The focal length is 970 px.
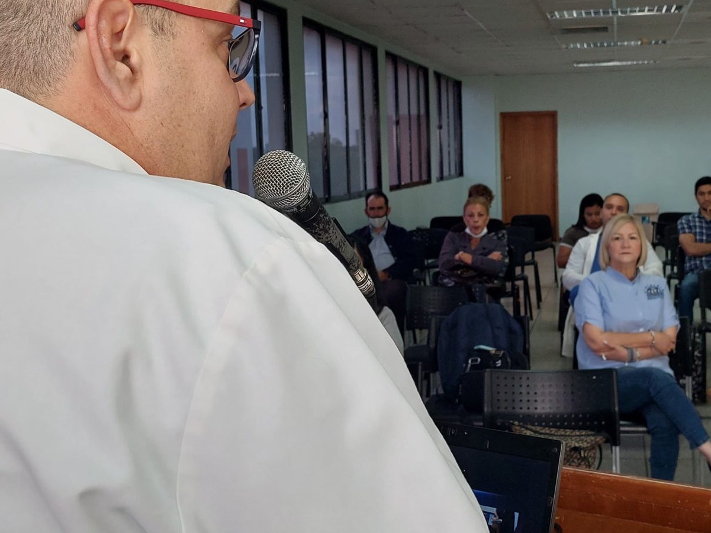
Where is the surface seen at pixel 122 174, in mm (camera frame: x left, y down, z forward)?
(135, -55, 592)

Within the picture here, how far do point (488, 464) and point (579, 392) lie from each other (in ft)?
8.56

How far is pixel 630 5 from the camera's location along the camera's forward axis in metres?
9.38

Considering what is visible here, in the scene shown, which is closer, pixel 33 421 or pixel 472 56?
pixel 33 421

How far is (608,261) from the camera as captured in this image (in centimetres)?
476

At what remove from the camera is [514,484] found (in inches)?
45.0

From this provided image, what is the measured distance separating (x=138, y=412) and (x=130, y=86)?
29cm

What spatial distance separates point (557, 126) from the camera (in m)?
17.9

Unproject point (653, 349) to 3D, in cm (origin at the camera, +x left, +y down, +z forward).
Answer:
(-137, 38, 436)

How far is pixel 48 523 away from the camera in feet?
1.81

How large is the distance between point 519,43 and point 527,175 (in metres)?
6.10

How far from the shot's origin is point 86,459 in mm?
531

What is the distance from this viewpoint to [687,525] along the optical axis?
3.51 feet

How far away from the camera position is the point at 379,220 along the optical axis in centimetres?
835

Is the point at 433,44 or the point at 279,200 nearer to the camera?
the point at 279,200

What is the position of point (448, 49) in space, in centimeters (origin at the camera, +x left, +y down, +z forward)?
(-128, -297, 1320)

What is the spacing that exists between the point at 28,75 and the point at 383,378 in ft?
1.18

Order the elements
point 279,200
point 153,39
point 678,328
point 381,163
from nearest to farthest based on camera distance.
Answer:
point 153,39
point 279,200
point 678,328
point 381,163

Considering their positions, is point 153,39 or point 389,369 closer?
point 389,369

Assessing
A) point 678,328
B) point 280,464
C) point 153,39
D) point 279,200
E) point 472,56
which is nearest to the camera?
point 280,464

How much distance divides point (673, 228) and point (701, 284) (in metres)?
3.96

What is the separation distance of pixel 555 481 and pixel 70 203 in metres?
0.72

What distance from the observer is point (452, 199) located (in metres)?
16.4
